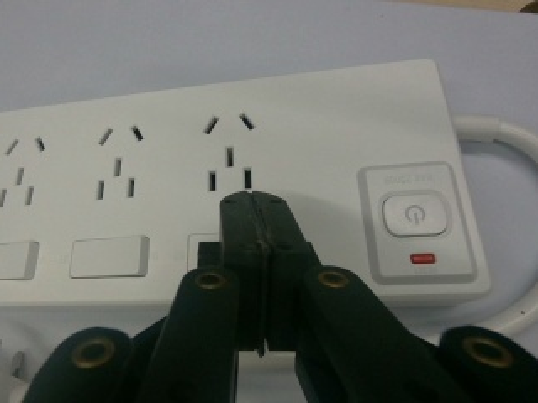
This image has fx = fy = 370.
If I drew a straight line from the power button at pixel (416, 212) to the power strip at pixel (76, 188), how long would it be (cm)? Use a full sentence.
The estimated distance from the power strip at pixel (76, 188) to the power button at pixel (416, 212) is 12.0 centimeters.
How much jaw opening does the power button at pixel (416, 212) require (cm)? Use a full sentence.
The true width of the power button at pixel (416, 212) is 1.8 centimeters.
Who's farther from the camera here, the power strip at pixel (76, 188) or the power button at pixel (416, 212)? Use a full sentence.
In terms of distance to the camera, between the power strip at pixel (76, 188) and the power button at pixel (416, 212) the larger belongs to the power strip.
